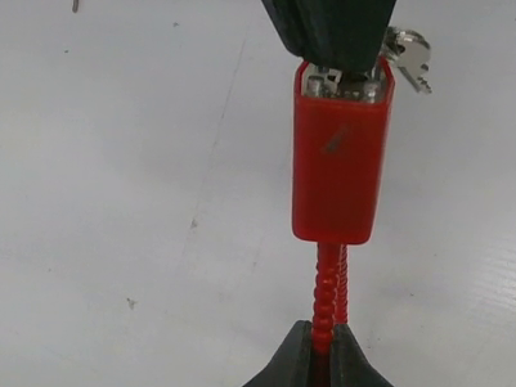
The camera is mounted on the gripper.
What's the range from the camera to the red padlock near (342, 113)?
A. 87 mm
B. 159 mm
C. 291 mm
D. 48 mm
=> A. 87 mm
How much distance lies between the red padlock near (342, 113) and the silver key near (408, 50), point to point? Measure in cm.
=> 2.7 cm
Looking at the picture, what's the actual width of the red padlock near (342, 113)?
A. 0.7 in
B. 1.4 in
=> A. 0.7 in
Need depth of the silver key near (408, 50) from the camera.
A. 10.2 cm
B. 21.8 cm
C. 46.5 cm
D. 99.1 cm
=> A. 10.2 cm
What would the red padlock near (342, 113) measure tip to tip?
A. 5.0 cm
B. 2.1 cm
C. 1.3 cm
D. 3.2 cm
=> D. 3.2 cm
